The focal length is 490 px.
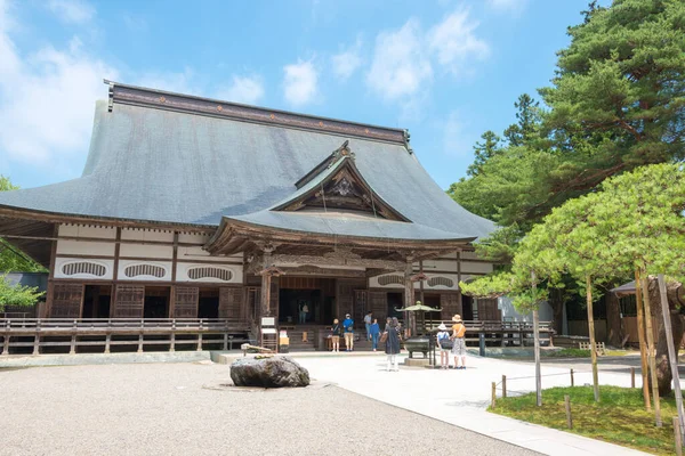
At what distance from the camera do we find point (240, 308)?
19812 millimetres

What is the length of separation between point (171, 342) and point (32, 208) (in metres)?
6.43

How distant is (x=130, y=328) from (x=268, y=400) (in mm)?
10458

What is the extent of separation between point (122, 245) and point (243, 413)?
1326 cm

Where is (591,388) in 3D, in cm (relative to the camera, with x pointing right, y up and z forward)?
(497, -320, 980)

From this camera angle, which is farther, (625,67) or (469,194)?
(469,194)

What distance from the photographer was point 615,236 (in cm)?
593

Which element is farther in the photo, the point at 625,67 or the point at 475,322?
the point at 475,322

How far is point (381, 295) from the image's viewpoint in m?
22.1

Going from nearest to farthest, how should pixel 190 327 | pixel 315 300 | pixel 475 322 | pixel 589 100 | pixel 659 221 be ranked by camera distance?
1. pixel 659 221
2. pixel 589 100
3. pixel 190 327
4. pixel 475 322
5. pixel 315 300

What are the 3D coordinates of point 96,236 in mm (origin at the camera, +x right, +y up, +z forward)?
(-9232, -321, 18438)

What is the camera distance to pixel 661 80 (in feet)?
49.2

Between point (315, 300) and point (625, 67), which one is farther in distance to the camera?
point (315, 300)

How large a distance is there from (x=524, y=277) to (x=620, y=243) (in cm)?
244

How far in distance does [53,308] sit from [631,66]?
2093cm

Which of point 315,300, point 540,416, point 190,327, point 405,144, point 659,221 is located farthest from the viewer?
point 405,144

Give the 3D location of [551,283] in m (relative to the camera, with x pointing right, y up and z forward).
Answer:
(3.61, -0.96, 8.48)

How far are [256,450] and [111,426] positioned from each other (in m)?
2.50

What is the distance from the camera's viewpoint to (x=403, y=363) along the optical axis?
1579 cm

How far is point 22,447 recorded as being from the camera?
5.70m

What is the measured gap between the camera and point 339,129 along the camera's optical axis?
30.8 meters

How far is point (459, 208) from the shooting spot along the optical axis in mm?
26594

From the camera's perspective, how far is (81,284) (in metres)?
18.1
